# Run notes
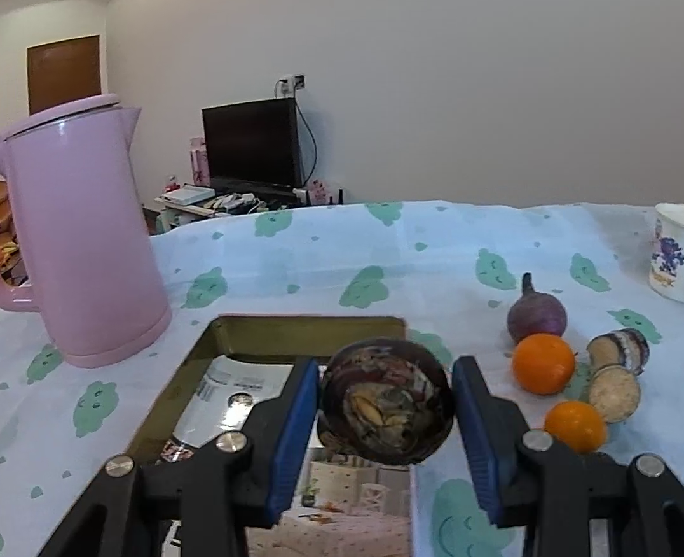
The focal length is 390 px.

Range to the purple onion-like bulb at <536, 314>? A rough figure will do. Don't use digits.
twenty-seven centimetres

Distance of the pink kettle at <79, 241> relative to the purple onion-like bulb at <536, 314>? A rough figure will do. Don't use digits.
thirty-seven centimetres

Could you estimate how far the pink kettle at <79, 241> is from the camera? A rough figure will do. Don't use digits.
twenty-seven centimetres

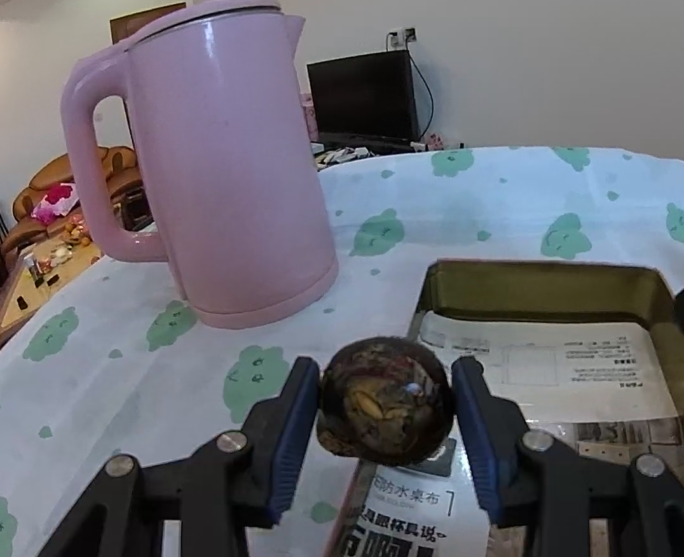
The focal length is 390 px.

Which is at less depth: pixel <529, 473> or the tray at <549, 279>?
pixel <529, 473>

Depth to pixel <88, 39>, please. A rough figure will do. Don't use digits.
two hundred seventy-seven centimetres

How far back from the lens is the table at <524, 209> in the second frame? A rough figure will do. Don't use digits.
thirty-four centimetres

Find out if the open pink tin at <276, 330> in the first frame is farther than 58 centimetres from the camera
no

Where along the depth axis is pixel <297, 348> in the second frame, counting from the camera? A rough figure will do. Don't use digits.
twenty-five centimetres

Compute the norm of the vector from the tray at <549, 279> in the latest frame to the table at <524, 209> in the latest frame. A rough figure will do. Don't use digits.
fifteen centimetres

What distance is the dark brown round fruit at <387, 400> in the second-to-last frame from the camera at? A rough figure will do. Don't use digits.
ten centimetres

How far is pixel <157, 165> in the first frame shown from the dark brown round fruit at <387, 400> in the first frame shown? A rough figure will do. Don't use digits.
three hundred thirty-five centimetres

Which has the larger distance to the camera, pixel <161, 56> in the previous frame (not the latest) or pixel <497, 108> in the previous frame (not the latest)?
pixel <161, 56> in the previous frame (not the latest)

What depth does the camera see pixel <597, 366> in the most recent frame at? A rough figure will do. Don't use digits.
eighteen centimetres

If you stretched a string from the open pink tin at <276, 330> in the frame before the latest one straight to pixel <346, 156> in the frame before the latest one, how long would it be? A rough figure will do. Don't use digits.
one hundred fifty-four centimetres

